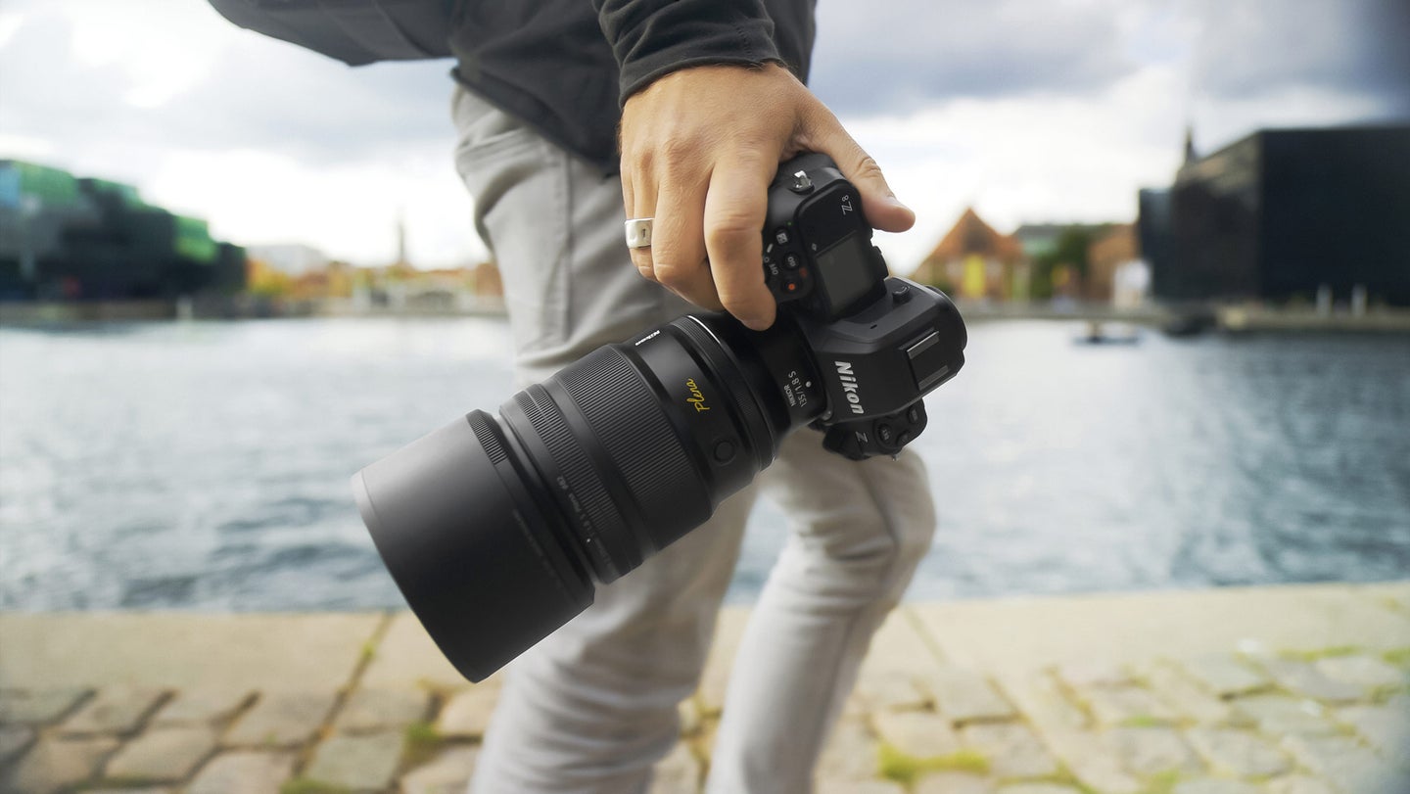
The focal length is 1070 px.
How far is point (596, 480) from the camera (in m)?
0.47
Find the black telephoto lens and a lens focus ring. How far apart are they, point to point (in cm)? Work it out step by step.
Black telephoto lens: pixel (582, 480), depth ≈ 47.0 cm
Lens focus ring: pixel (639, 443), depth ≈ 47.2 cm
Offset in the image plane ≈ 3.0 cm
Depth offset = 47.2 − 47.0 = 0.2 cm
Straight-line distance = √(offset in the image plane² + depth offset²) = √(3.0² + 0.2²) = 3.0 cm
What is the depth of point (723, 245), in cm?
42.1
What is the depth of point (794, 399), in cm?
49.8
